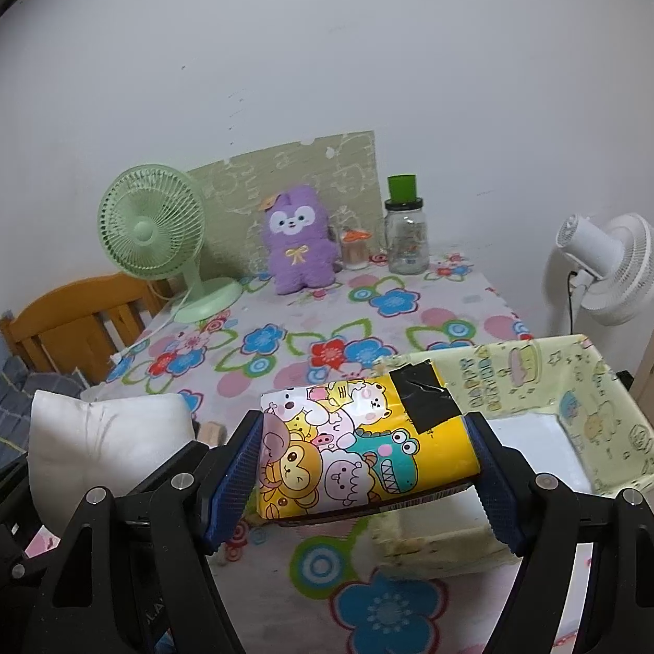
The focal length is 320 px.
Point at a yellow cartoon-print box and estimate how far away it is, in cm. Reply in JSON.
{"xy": [342, 450], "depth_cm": 10.2}
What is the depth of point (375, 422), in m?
0.11
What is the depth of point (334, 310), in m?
0.54
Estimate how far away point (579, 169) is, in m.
0.62
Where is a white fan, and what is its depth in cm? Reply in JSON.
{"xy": [620, 259], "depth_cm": 54.5}
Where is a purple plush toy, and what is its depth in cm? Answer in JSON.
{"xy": [302, 252], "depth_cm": 58.3}
